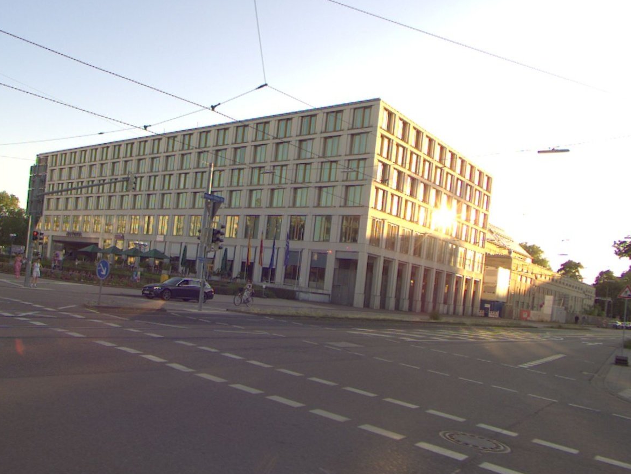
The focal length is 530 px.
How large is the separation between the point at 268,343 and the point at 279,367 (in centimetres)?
330

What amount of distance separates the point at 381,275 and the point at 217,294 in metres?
23.4

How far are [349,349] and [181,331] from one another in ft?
15.0

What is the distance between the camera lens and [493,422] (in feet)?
25.7

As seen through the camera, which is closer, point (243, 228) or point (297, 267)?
point (297, 267)

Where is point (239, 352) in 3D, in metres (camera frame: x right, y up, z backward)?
(-1.56, -2.29, -10.80)

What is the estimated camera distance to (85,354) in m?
8.02

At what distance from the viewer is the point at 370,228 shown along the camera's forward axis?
62.4 meters

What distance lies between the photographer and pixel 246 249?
71.8 m

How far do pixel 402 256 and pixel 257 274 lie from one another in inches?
731

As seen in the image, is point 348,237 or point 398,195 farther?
point 398,195

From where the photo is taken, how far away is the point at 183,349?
33.1 ft

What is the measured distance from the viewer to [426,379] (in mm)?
11212

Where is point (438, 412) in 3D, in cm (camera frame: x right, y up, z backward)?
(177, -247, -793)

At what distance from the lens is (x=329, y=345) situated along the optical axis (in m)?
14.9

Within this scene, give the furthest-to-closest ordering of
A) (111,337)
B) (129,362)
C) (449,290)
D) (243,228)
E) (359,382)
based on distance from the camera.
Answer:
1. (449,290)
2. (243,228)
3. (111,337)
4. (359,382)
5. (129,362)

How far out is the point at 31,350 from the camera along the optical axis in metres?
7.74

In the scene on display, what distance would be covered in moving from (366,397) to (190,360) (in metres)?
3.07

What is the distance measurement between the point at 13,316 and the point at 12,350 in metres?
4.81

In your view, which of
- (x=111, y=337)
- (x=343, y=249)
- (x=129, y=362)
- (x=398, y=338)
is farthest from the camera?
(x=343, y=249)

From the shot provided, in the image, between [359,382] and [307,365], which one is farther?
[307,365]

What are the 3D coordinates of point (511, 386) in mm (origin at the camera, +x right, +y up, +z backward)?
(4292, -3201, -12368)

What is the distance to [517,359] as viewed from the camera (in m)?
19.1
